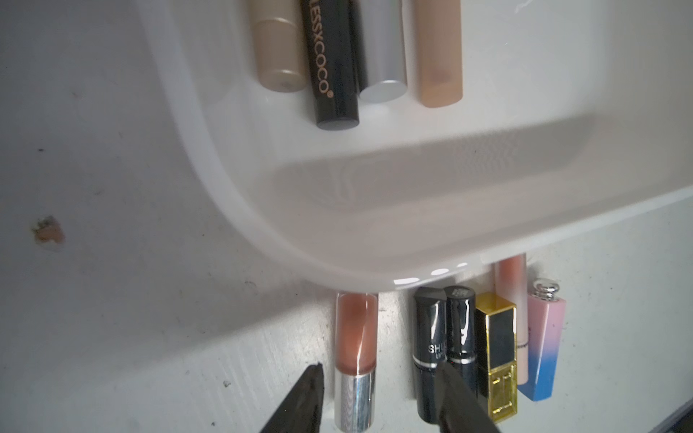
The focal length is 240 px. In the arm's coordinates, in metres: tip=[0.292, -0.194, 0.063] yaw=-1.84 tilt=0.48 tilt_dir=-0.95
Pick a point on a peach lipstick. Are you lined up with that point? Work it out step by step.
Peach lipstick: pixel (356, 337)
Where the gripper would land: (348, 329)
Error right in the image ~ 0.004 m
Error up in the image ~ -0.004 m
Image right, in the arm's axes = (cos(yaw), sin(yaw)) = (cos(-1.84), sin(-1.84)) = (-0.266, -0.964)
Image up, in the arm's axes = (-sin(yaw), cos(yaw)) = (0.964, -0.266)
Move = error right * image right + error up * image up = 0.004 * (-0.266, -0.964) + (-0.004) * (0.964, -0.266) = (-0.005, -0.003) m
Target = tip + move = (0.292, -0.194) + (-0.005, -0.003) = (0.287, -0.197) m
Distance to move = sqrt((-0.005)**2 + (-0.003)**2) = 0.006 m
Lined up (within 0.02 m)? 0.006 < 0.02, so yes
